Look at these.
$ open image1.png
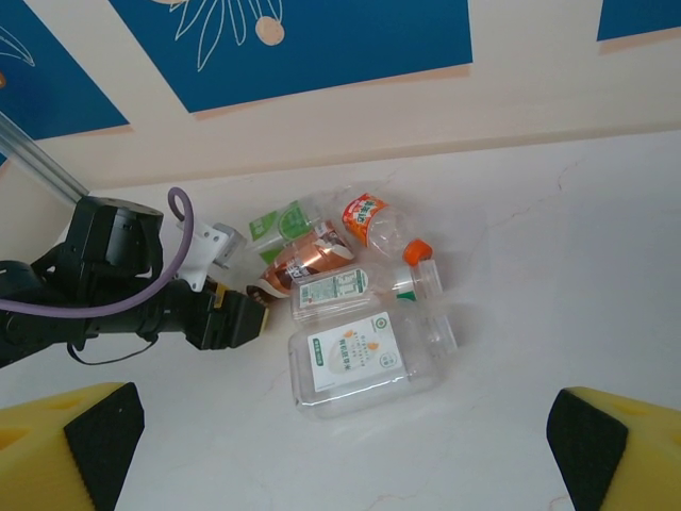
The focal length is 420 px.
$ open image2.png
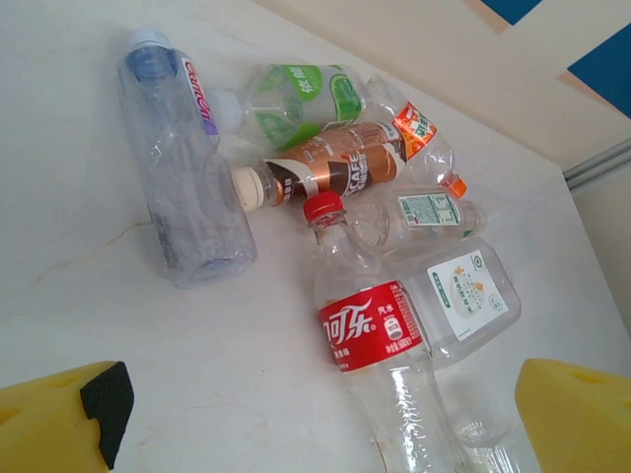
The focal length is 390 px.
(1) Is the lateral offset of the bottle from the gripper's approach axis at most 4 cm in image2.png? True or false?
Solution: False.
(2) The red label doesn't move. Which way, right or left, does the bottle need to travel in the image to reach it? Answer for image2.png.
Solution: Right.
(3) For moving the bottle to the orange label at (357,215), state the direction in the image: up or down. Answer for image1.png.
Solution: Up.
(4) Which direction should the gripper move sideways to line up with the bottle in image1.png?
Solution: Right.
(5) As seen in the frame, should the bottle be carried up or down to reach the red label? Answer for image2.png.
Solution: Down.
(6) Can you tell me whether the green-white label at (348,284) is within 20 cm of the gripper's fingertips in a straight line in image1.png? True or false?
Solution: False.
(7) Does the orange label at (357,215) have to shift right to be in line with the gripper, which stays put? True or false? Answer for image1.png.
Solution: False.
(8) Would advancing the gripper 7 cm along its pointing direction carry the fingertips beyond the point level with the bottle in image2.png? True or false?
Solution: False.
